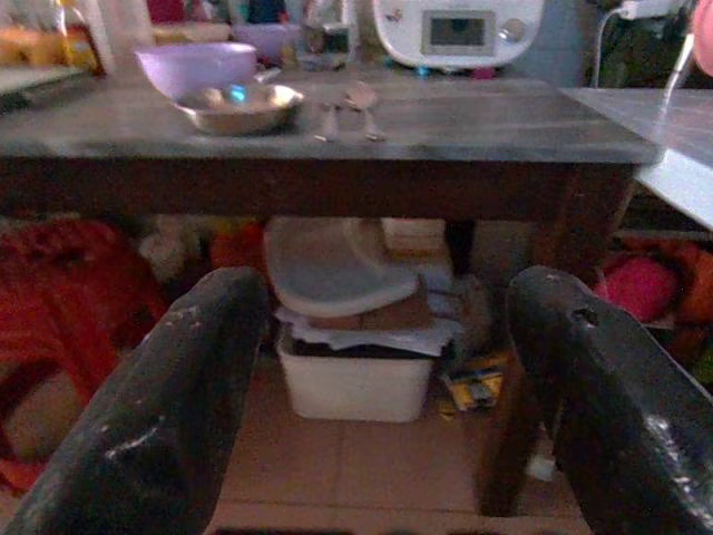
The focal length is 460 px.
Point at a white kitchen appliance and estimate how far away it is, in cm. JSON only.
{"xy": [437, 33], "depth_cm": 74.7}
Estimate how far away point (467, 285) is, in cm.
99.6
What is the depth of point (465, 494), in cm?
86.0
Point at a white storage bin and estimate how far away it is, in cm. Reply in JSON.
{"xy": [330, 387], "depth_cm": 91.2}
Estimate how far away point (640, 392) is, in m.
0.06
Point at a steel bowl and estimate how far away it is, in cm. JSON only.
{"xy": [273, 108], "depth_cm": 43.4}
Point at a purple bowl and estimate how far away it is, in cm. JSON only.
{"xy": [184, 77], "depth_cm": 49.9}
